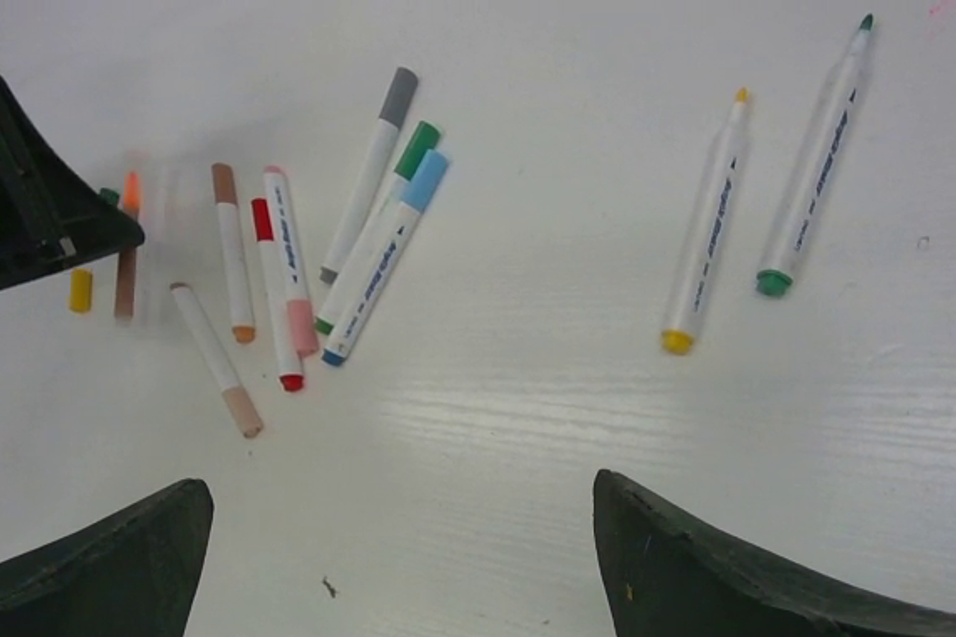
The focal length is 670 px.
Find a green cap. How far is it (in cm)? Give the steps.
Pixel: (425, 138)
Endpoints: (402, 175), (432, 126)
Span in the image = √((432 − 402)² + (175 − 126)²) = 57 px
Actual span ≈ 2.9 cm
Distance from the camera = focal length × actual span ÷ span in the image = 670 × 2.9 ÷ 57 = 34.1 cm
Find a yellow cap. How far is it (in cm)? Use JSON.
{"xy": [678, 342], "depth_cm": 26.6}
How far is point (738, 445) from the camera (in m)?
0.25
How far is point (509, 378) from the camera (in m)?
0.31
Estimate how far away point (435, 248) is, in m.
0.34
